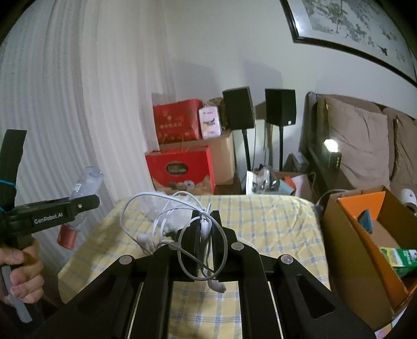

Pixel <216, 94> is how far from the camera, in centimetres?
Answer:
~103.8 cm
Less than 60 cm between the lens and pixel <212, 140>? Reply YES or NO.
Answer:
NO
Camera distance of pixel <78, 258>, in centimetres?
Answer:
~28.1 cm
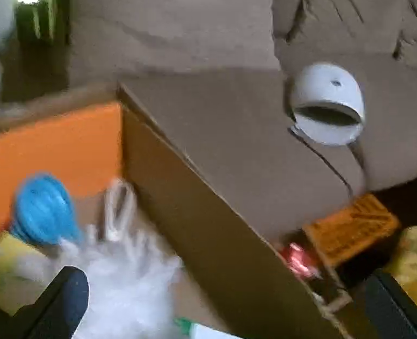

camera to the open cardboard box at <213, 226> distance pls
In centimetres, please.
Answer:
~23.8 cm
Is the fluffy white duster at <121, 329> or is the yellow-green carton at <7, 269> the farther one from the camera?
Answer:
the yellow-green carton
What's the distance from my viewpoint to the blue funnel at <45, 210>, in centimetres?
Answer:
~25.5 cm
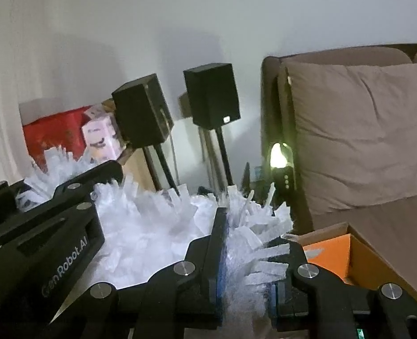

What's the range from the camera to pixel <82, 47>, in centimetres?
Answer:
~108.7 cm
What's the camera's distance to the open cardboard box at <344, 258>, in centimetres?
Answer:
~41.8 cm
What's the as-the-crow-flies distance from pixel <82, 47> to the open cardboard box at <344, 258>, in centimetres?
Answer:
~128.5 cm
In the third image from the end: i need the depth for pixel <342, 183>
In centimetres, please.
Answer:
~43.4 cm
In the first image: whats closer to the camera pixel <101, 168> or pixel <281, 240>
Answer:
pixel <281, 240>
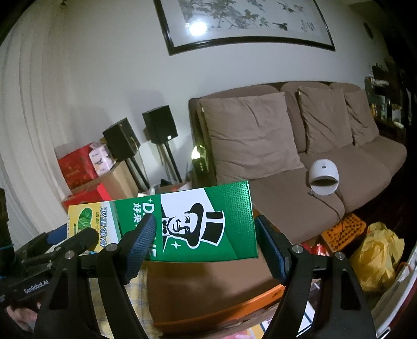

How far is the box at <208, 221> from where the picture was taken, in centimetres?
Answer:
~10.9 cm
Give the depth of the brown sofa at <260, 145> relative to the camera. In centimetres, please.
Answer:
~85.5 cm
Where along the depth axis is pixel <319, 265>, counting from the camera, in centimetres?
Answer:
~6.1 cm
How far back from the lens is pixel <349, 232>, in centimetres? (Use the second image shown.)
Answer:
~86.5 cm
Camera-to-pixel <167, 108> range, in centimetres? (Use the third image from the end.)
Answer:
~65.4 cm
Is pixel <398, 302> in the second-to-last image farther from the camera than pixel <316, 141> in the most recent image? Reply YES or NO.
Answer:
NO
